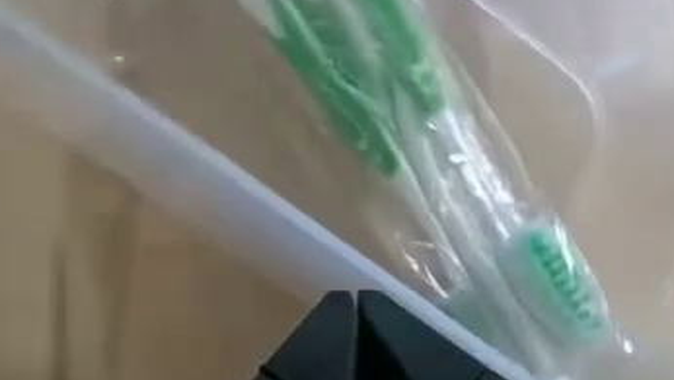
Operator: Is point x=437, y=51 in excess of 8.6 centimetres from the lens? Answer in JSON.
Robot: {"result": true}
Operator: Compare the depth of point x=254, y=332 and point x=649, y=273. Which is farther? Answer in JSON.
Robot: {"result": "point x=649, y=273"}
Operator: Which is farther away in this picture, point x=435, y=75 or point x=203, y=147? Answer in JSON.
Robot: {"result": "point x=435, y=75"}
Operator: Distance between point x=437, y=51 and point x=254, y=332 please
I need it in centimeters. Answer in JSON.
Robot: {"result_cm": 10.9}
Operator: Looking at this photo, what's the depth of point x=343, y=238? I need it in centimeters. Answer in JSON.
Robot: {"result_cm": 18.7}
Operator: What distance separates point x=168, y=92 from the camera? I need it in centimeters. Answer in JSON.
Robot: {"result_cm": 18.2}
